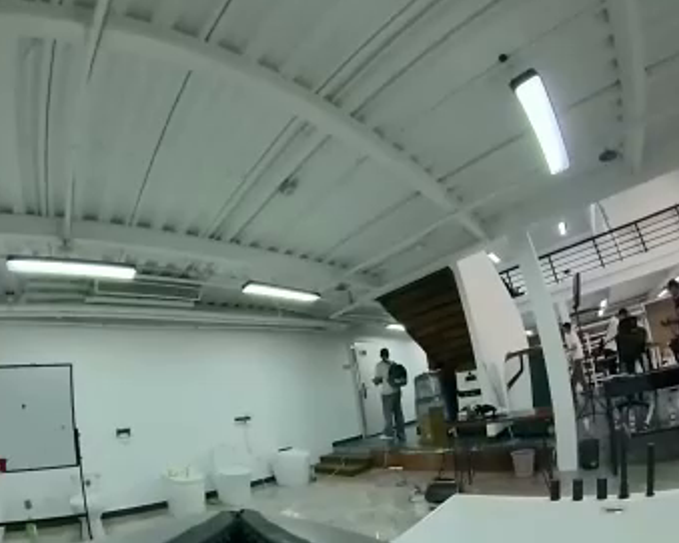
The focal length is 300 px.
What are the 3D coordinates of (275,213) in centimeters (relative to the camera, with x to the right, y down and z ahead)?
(-58.0, -56.2, 292.4)

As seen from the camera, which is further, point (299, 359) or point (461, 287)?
point (299, 359)

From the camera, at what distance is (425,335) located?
523.5 cm

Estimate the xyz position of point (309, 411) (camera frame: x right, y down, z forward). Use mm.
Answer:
(-416, 2314, 4745)

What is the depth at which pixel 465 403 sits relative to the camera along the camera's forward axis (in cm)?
439.3

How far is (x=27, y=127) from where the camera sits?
124.7 cm

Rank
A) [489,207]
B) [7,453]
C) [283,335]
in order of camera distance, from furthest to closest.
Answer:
1. [283,335]
2. [489,207]
3. [7,453]

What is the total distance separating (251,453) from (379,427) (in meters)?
2.99

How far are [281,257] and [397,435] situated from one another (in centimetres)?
359.6

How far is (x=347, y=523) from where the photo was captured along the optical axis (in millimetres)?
2158

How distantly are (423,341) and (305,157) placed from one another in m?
3.83

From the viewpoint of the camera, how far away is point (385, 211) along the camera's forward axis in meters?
3.35

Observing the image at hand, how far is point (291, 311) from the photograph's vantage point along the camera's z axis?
5067 millimetres

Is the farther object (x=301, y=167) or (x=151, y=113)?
(x=301, y=167)

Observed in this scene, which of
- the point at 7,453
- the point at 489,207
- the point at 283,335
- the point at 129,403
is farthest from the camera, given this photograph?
the point at 283,335

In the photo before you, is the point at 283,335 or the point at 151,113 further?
the point at 283,335

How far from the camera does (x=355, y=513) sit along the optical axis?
238.8cm

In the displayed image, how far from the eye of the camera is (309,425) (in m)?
4.64

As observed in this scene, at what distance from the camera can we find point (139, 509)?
7.387ft

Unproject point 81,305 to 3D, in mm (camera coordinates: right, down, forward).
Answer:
(-2805, 211, 2584)

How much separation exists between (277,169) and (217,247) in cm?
104.7

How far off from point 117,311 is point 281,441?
3087 millimetres

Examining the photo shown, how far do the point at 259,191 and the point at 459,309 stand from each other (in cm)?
387.4
